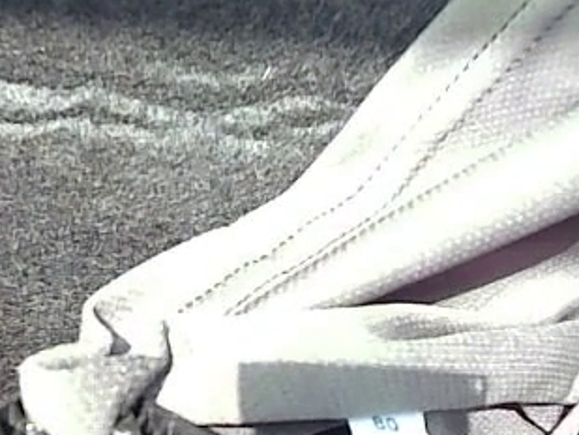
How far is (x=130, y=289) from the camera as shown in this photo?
15.4cm

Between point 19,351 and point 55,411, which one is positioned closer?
point 55,411

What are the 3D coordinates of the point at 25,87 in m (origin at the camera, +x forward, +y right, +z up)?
(0.153, -0.048, 0.024)

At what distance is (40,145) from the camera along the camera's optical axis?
0.156 m

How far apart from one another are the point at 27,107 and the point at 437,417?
0.320 ft

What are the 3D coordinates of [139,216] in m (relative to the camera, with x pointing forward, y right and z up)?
(0.162, -0.029, 0.000)

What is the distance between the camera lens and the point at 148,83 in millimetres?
156

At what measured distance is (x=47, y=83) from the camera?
0.154 meters

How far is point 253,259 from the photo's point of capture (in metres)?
0.152

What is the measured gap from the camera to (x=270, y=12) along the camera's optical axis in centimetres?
15.7

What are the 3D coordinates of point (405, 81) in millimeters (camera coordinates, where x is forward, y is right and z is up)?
(158, 20, 24)

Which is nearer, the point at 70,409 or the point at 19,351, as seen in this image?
the point at 70,409

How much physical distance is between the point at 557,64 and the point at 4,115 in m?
0.097

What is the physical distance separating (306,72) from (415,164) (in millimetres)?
26

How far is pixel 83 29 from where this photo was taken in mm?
153

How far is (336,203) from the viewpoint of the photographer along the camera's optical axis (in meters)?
0.155

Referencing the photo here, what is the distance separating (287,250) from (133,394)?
0.133ft

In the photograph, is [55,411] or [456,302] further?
[456,302]

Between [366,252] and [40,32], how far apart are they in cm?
7.0

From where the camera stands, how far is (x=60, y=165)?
0.157 m

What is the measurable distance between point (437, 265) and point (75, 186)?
67 mm
